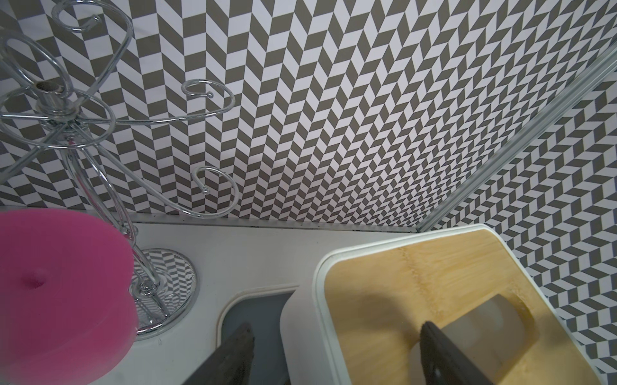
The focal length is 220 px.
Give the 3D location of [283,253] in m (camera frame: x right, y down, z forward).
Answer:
(-0.101, 0.120, 0.547)

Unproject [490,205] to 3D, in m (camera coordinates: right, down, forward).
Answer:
(0.511, 0.005, 0.662)

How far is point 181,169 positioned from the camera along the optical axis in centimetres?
41.4

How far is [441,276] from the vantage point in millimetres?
131

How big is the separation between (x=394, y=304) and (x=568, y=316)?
69.8cm

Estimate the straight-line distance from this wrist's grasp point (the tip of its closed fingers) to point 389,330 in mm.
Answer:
31

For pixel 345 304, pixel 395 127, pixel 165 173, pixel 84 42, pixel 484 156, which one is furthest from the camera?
pixel 484 156

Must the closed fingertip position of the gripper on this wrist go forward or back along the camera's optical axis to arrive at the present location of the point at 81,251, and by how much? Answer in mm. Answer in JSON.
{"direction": "forward", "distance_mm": 26}

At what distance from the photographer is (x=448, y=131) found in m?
0.517

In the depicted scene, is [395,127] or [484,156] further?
[484,156]

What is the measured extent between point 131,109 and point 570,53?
0.804 meters

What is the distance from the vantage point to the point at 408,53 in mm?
357

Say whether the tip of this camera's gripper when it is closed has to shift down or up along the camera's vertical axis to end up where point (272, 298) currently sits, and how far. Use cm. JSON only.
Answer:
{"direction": "down", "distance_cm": 14.4}

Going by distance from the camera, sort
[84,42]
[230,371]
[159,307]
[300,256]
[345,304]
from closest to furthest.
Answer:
[230,371], [345,304], [84,42], [159,307], [300,256]

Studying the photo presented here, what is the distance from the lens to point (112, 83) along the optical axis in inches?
11.50

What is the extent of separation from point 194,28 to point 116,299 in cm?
30.1

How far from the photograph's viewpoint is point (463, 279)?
0.450 feet

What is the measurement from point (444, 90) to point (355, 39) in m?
0.219

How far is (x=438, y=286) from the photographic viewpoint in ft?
0.414

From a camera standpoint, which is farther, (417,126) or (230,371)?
(417,126)

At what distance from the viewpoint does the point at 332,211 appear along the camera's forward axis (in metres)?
0.636

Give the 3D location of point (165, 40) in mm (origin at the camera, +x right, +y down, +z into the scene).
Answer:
(-200, -194, 273)

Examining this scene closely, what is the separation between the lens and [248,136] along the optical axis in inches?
15.64

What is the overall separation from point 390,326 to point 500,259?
121mm

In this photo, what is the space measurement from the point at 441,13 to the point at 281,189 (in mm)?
413

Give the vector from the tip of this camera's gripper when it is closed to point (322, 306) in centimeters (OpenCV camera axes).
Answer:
(0.0, -0.8, 0.1)

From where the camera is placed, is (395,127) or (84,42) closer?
(84,42)
